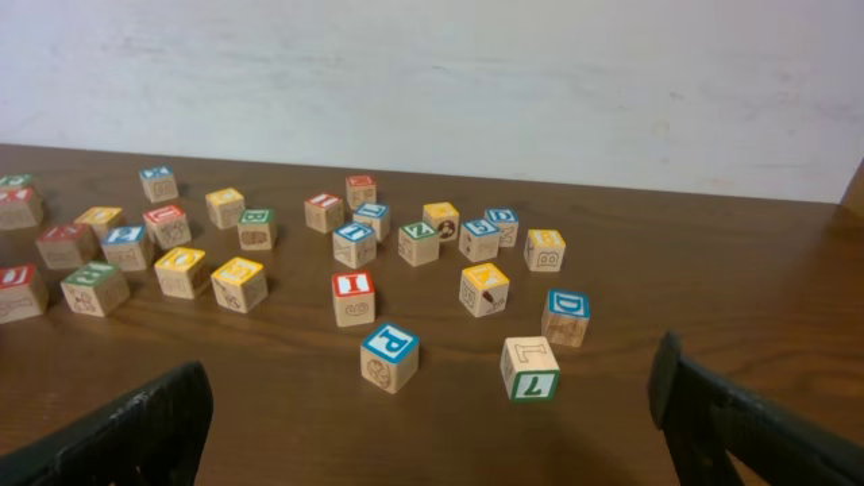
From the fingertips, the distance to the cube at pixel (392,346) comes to 20.1 centimeters.
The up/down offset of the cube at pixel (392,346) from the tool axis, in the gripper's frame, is 11.3 centimeters down.
